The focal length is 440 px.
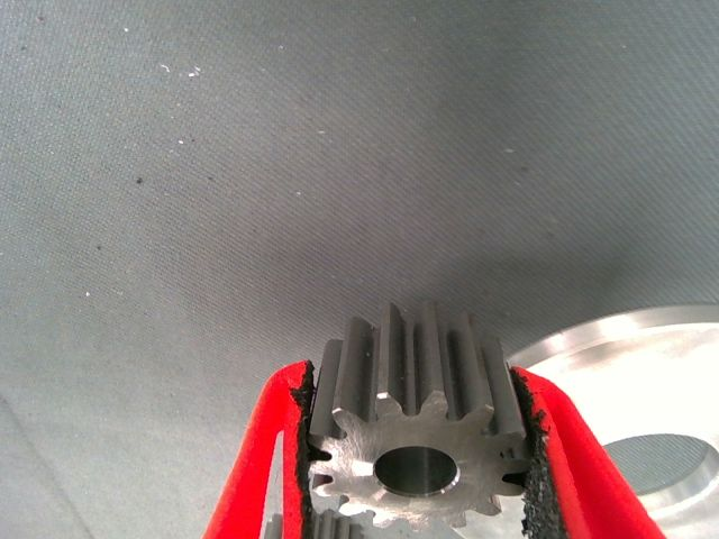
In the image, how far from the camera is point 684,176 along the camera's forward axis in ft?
0.308

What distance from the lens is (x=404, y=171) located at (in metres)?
0.098

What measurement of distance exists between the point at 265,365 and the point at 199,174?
6.0 cm

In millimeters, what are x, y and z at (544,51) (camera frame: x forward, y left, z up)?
(83, -34, 43)

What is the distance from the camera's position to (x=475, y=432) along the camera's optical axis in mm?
74

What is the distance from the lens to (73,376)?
5.48 inches

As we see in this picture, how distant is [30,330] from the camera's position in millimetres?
129

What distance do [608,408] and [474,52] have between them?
103 mm

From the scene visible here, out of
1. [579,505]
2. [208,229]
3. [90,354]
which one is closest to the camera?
[579,505]

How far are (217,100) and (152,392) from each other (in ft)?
0.320

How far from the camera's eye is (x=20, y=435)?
0.157 m

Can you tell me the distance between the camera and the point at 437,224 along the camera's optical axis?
0.104m

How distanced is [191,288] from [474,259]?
0.074 meters

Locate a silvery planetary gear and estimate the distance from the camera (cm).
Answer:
(418,434), 7.5 cm

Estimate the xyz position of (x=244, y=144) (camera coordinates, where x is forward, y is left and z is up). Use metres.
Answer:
(0.096, 0.027, 0.029)

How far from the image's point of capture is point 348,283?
0.113 metres

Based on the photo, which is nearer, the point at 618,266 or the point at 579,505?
the point at 579,505

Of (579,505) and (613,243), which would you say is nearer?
(579,505)
